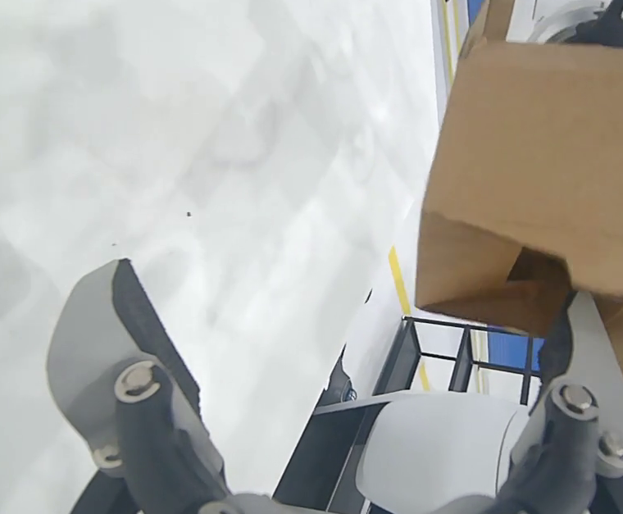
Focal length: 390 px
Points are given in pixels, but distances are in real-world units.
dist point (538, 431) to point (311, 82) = 304 millimeters
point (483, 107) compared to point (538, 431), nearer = point (538, 431)
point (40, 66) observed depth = 158 millimeters
